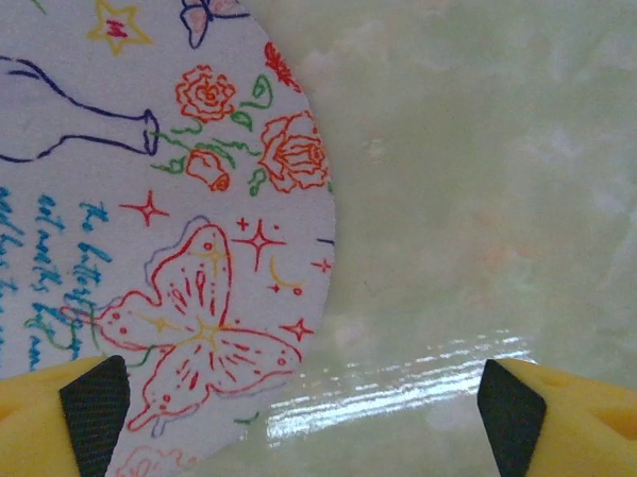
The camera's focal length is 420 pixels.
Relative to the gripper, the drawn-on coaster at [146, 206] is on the left.
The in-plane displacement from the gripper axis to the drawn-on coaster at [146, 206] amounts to 41 millimetres to the left and 22 millimetres up.
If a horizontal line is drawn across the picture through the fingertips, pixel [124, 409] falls below it.
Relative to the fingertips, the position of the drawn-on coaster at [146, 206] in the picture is higher.
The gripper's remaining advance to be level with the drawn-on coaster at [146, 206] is 29 millimetres.
